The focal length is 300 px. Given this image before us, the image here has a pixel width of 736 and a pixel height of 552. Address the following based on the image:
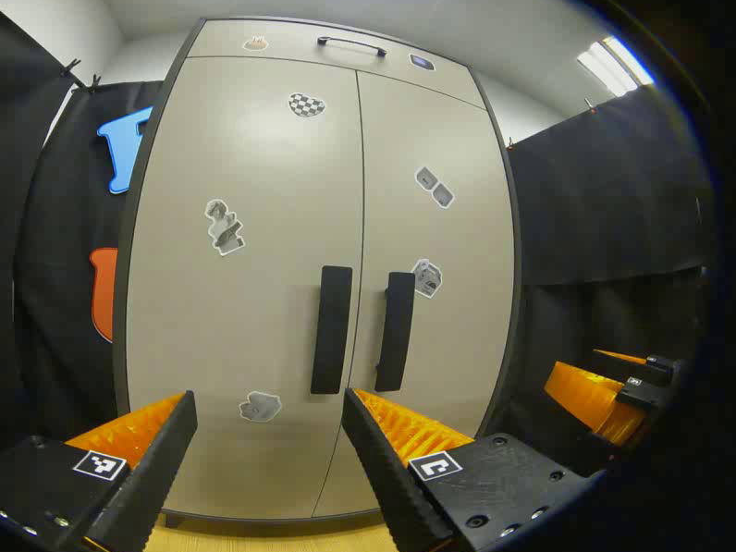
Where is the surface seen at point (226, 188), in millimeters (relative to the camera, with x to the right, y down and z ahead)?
(-140, -104, 266)

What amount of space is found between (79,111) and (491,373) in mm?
1252

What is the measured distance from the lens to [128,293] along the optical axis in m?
0.221

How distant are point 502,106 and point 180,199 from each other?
6.007 feet

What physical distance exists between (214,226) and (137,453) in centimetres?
25.1

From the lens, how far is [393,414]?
4.83 inches

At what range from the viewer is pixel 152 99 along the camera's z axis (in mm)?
560

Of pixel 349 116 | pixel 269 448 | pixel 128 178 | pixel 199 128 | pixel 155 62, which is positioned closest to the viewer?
pixel 199 128

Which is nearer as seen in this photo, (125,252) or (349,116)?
(125,252)

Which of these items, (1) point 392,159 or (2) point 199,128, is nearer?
(2) point 199,128

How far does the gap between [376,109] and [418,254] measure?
0.223 m

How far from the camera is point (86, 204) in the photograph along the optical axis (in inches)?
18.24

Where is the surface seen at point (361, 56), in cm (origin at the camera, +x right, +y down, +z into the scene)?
(2.4, -38.1, 34.4)

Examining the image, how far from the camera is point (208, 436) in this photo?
25.6cm

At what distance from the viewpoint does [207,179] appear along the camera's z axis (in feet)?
0.844

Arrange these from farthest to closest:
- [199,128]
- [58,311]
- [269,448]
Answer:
[58,311], [269,448], [199,128]

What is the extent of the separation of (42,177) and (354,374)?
931 millimetres

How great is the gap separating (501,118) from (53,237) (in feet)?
6.617

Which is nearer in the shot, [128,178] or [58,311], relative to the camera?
[58,311]

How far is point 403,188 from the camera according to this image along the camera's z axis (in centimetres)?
34.4

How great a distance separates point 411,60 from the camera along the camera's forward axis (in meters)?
0.382

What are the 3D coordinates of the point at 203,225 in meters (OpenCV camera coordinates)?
(-0.161, -0.058, 0.257)

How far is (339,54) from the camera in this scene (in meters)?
0.331
